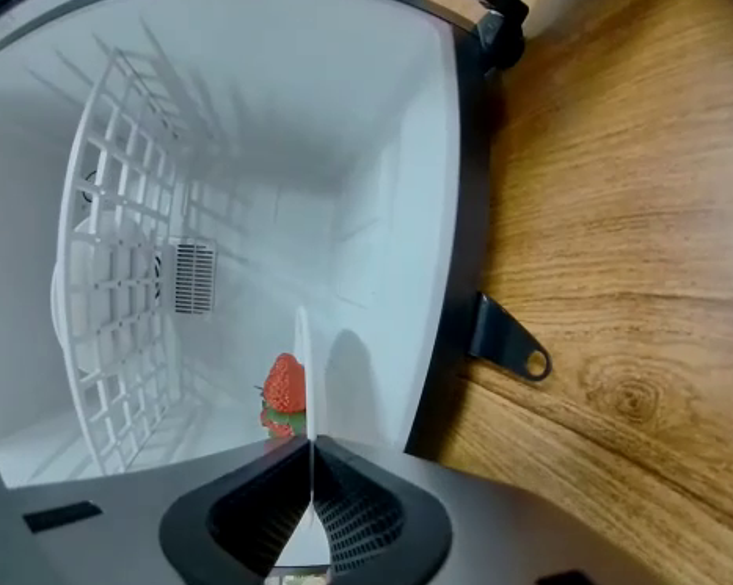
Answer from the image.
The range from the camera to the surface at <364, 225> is 19.9cm.
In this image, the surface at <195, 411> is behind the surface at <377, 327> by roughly 7.8cm.
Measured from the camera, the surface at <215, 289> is 25.7cm away.
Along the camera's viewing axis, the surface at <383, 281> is 15.7cm out.
